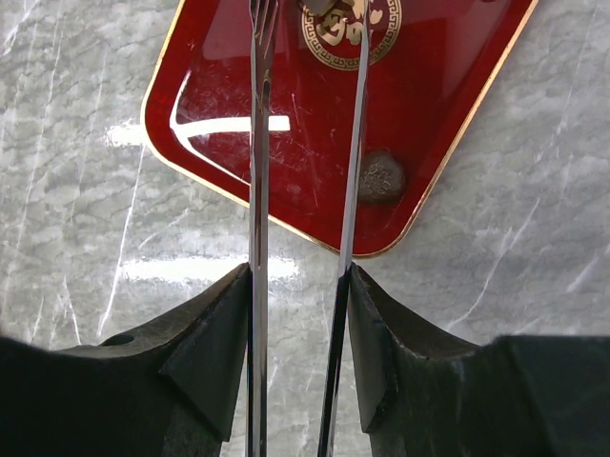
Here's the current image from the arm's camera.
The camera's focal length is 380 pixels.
From the camera's view, which way should the gripper move to reach the dark round chunk: left or right?
(A) left (B) right
=> B
The red tray at (x=439, y=51) would end up on which side, left or right, if the picture were turned through 360°?
(A) left (B) right
=> B
